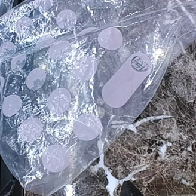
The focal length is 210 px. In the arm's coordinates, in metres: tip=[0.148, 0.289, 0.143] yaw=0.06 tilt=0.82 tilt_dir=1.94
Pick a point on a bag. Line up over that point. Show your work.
Bag: at (63, 81)
Going straight down, the gripper lands at: (108, 170)
Error right in the picture: about -0.051 m
Error up in the picture: about 0.110 m
Picture right, in the arm's axes = (cos(yaw), sin(yaw)) = (cos(0.06), sin(0.06)) = (0.998, 0.060)
Picture up, in the arm's axes = (-sin(yaw), cos(yaw)) = (-0.060, 0.998)
Move = error right * picture right + error up * picture up = -0.051 * (0.998, 0.060) + 0.110 * (-0.060, 0.998) = (-0.057, 0.107) m
Target = tip + move = (0.148, 0.289) + (-0.057, 0.107) = (0.091, 0.396) m
Length of the move = sqrt((-0.057)^2 + 0.107^2) = 0.121 m
Lined up to begin with (within 0.02 m)? 0.121 >= 0.02, so no
